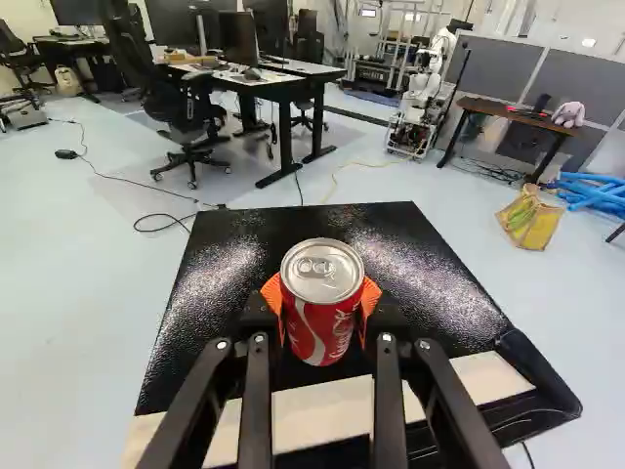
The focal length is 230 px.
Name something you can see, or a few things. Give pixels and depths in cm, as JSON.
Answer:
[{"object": "red drink can", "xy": [320, 322], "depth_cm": 15.2}]

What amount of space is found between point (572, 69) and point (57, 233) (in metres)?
4.453

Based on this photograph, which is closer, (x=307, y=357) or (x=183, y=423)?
(x=183, y=423)

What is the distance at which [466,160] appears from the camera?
9.502 ft

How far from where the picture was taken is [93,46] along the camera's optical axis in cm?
305.6

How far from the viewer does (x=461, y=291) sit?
361 mm

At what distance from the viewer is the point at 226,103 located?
12.782 feet

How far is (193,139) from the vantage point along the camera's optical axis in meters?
1.891

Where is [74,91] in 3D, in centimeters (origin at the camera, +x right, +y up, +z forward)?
(-406.7, 252.1, 366.6)

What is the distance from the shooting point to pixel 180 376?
0.253 meters

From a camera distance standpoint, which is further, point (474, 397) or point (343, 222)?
point (343, 222)

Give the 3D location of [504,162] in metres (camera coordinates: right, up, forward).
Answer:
(2.148, 0.958, 2.711)

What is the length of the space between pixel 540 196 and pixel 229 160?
126.21 inches

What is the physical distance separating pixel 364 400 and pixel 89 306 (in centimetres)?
146.8

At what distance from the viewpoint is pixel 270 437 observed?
0.275 ft

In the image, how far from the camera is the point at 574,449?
85.1 cm

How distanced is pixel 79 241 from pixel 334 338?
1.954 metres

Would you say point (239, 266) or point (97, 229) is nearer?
point (239, 266)
